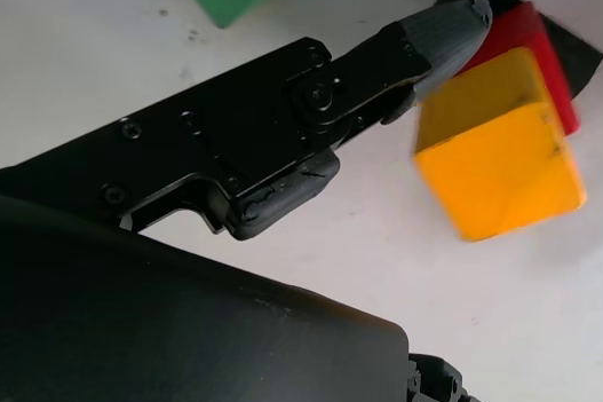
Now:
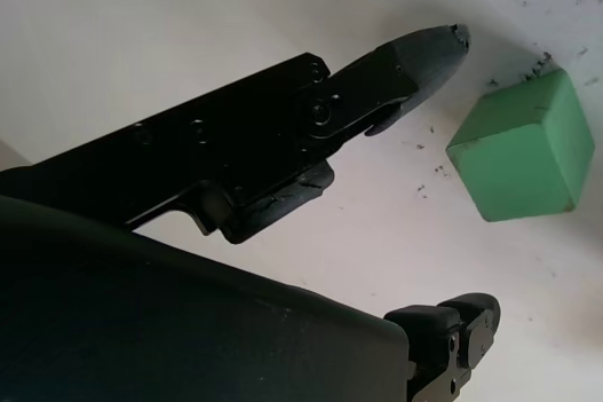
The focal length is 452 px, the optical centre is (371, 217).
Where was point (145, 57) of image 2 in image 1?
out of view
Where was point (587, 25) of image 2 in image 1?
out of view
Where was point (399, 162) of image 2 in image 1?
[151, 44]
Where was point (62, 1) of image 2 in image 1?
out of view
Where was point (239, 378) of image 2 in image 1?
on the gripper
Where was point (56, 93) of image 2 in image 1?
out of view
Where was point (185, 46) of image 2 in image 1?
out of view
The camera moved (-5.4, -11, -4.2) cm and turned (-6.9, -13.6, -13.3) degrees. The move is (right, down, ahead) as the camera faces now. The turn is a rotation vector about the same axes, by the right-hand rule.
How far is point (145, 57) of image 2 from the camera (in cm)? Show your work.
Same point in image 1: out of view, so can't triangulate
Depth ~ 36.1 cm
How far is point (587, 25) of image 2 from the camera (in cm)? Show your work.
Same point in image 1: out of view, so can't triangulate
Depth ~ 19.3 cm
